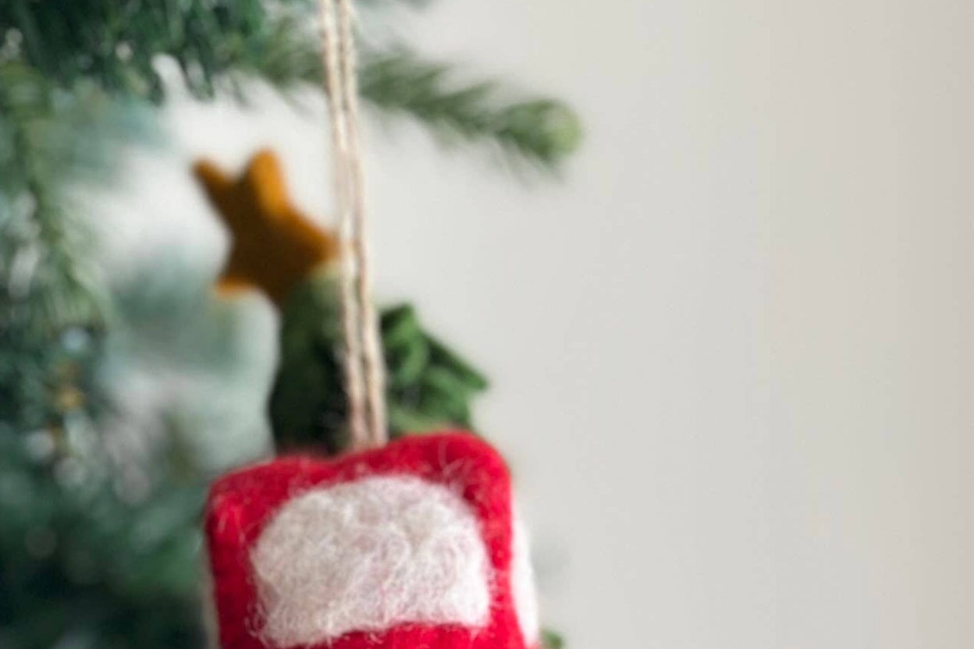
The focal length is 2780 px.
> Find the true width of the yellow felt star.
I'd put it at 0.9 inches.
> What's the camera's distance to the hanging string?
Around 15.2 inches.
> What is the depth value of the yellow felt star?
I'd say 16.9 inches.
